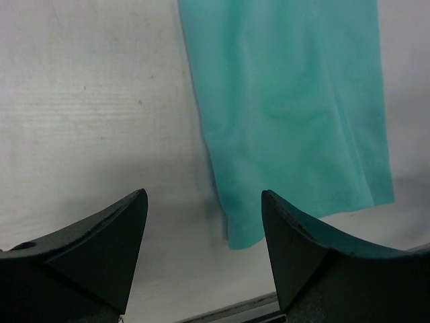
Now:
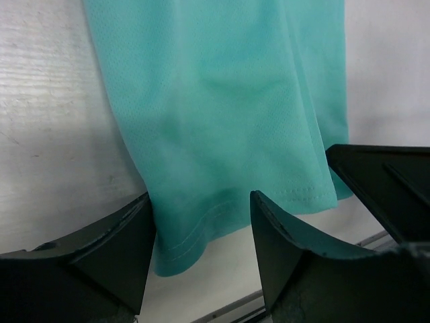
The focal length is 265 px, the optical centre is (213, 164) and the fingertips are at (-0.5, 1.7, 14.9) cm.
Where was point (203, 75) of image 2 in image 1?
[266, 112]
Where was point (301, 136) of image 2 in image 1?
[341, 152]
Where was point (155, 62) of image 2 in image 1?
[234, 107]
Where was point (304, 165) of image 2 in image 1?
[344, 174]
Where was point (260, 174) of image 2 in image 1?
[310, 181]
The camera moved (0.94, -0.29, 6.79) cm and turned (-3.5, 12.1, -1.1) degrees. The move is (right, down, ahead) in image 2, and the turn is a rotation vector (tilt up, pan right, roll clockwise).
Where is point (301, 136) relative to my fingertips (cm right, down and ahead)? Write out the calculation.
Same point in image 1: (341, 152)
Lens distortion: too large to triangulate
Estimated depth ≈ 16.6 cm
Right of the camera = (x − centre x) × depth / focal length = (301 − 213) × 16.6 / 265 = 5.5 cm
Down from the camera = (y − centre y) × depth / focal length = (136 − 164) × 16.6 / 265 = -1.8 cm
Offset = (right, down, depth) − fingertips = (5.5, -1.8, 16.6) − (-0.5, 1.7, 14.9) = (6.0, -3.5, 1.7) cm
Would closing now pinch that exact spot? no
